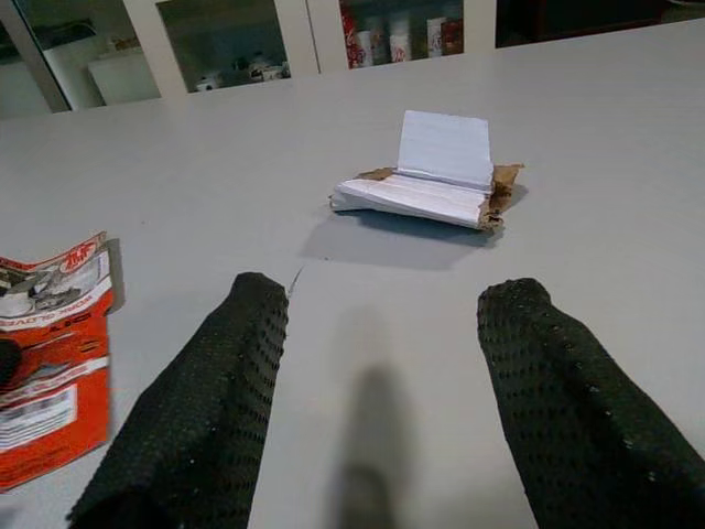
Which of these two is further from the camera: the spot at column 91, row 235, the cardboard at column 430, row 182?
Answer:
spot at column 91, row 235
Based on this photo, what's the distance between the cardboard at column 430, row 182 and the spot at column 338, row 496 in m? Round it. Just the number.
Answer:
0.18
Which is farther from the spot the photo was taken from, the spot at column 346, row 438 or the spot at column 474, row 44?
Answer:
spot at column 474, row 44
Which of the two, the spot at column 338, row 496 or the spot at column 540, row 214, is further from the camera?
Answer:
spot at column 540, row 214
